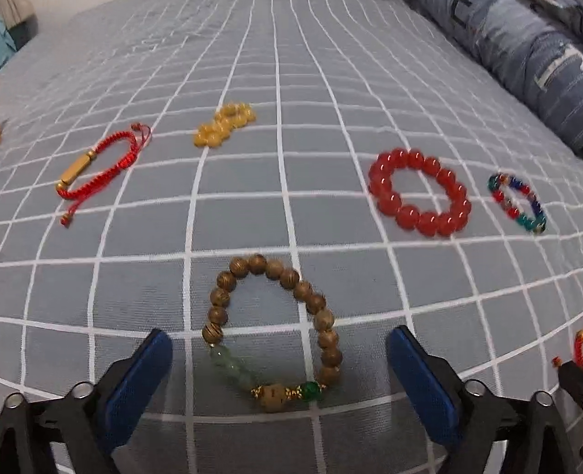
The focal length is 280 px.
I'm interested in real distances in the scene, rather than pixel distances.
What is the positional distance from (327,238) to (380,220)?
3.5 cm

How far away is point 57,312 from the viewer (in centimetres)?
10.2

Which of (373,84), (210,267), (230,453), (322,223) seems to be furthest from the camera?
(373,84)

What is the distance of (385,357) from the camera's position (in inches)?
4.29

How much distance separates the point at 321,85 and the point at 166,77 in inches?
6.88

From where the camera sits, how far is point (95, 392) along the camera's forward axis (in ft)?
0.186

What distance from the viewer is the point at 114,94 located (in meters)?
0.241

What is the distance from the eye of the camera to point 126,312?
0.108m

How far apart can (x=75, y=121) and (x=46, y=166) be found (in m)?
0.076

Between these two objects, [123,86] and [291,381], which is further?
[123,86]

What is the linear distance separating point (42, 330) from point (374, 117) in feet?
0.923

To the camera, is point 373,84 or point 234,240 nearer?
point 234,240

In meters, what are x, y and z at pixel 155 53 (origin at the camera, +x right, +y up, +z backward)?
(-0.204, 0.290, -0.331)

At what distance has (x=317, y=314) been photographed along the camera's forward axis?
0.115m

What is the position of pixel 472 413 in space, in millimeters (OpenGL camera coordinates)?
(48, -45, -51)

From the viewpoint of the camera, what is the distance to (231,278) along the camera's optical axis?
12.0 centimetres

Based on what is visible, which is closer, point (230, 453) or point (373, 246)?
point (230, 453)

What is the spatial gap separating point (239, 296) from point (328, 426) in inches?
2.63

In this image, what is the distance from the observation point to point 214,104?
219 millimetres

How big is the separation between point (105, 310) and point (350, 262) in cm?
12.0

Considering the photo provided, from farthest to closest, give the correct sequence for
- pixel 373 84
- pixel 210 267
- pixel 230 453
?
pixel 373 84, pixel 210 267, pixel 230 453

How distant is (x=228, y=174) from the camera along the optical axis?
0.162m

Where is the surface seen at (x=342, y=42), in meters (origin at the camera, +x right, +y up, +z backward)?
(0.091, 0.335, -0.395)
